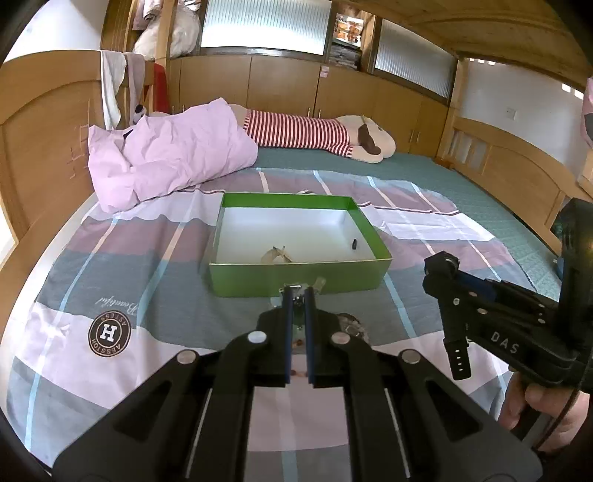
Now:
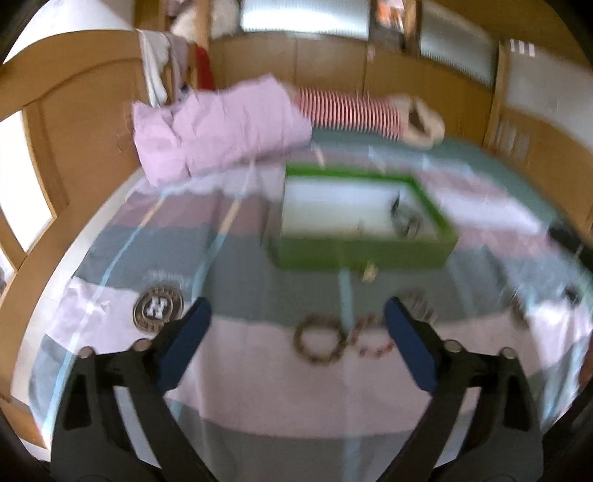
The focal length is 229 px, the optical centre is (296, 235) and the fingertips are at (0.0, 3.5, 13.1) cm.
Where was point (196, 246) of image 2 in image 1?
[142, 273]
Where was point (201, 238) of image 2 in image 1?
[146, 264]
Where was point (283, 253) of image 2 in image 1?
[217, 279]
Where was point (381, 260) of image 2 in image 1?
[315, 282]
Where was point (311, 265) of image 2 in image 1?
[243, 290]
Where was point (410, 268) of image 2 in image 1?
[344, 290]
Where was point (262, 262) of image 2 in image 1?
[199, 288]
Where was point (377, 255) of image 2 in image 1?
[311, 277]
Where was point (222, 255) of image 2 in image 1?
[164, 281]
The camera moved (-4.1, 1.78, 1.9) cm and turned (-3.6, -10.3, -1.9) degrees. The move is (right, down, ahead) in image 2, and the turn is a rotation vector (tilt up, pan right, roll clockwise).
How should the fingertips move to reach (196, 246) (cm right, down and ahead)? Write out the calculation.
In image 1: (142, 273)
Lens distortion: too large to triangulate
Depth ≈ 32.7 cm
Right of the camera ≈ -15.3 cm
Down from the camera ≈ 1.6 cm
From the fingertips = (right, down, depth) − fingertips = (-15.3, 1.6, 32.7) − (0.0, 3.5, 13.1) = (-15.3, -1.9, 19.6) cm
Between the fingers? no
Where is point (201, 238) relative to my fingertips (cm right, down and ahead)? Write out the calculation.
In image 1: (146, 264)
Lens distortion: too large to triangulate
Depth ≈ 34.0 cm
Right of the camera ≈ -15.0 cm
Down from the camera ≈ 0.4 cm
From the fingertips = (right, down, depth) − fingertips = (-15.0, 0.4, 34.0) − (0.0, 3.5, 13.1) = (-15.0, -3.1, 20.9) cm
Between the fingers? no
